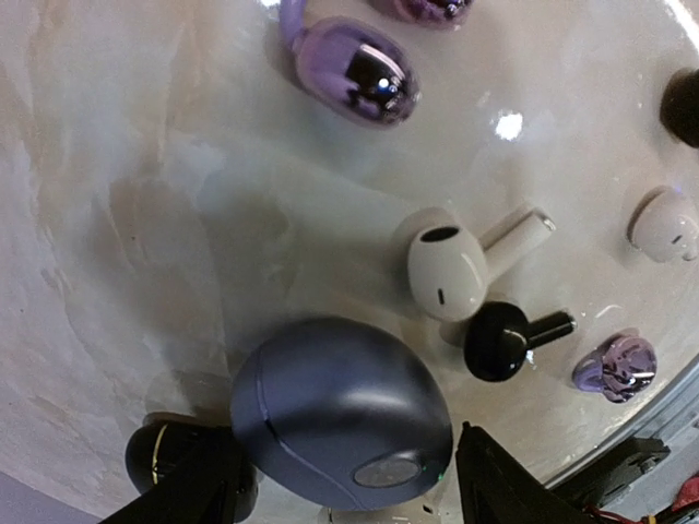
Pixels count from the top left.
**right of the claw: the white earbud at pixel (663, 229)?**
yes

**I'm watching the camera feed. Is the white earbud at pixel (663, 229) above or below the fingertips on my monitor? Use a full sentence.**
In the image, the white earbud at pixel (663, 229) is above the fingertips.

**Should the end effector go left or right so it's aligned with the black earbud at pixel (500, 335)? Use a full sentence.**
Relative to the gripper, the black earbud at pixel (500, 335) is on the right.

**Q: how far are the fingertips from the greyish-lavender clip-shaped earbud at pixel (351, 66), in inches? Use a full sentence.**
From the fingertips, the distance to the greyish-lavender clip-shaped earbud at pixel (351, 66) comes to 3.6 inches.

